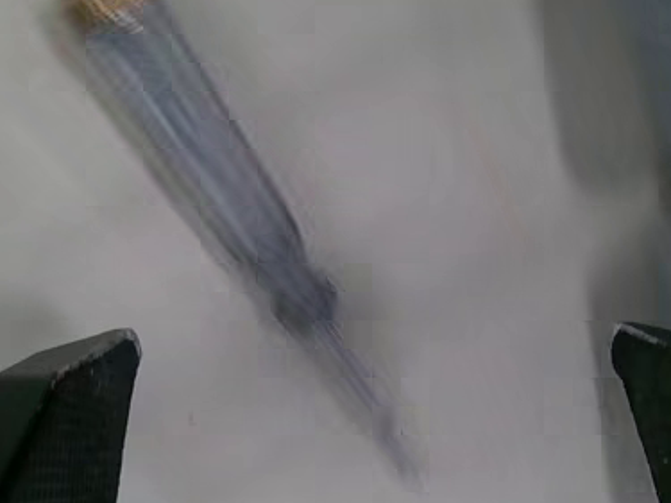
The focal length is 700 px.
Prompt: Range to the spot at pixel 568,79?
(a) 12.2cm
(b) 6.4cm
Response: a

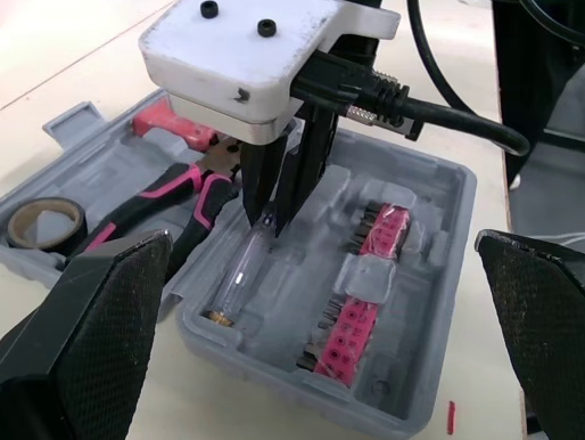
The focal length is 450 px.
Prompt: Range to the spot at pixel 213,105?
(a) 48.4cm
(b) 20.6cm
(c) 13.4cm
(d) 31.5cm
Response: c

